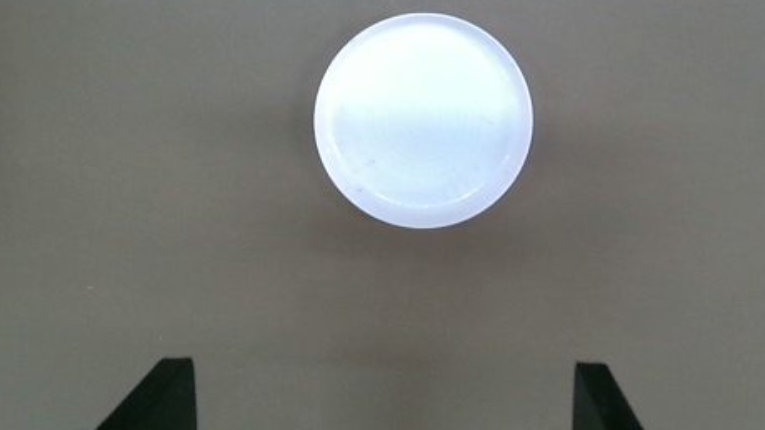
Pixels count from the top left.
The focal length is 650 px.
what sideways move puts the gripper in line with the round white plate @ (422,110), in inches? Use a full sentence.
The lateral shift required before the jaws line up with the round white plate @ (422,110) is 0.2 inches right.
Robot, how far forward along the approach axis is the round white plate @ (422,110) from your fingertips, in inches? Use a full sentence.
Looking down the gripper's axis, the fingertips are behind the round white plate @ (422,110) by 15.8 inches.
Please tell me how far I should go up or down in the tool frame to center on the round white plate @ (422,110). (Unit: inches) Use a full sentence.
On the wrist cam picture, the round white plate @ (422,110) is away from where the fingers aim, vertically, by 1.6 inches up.
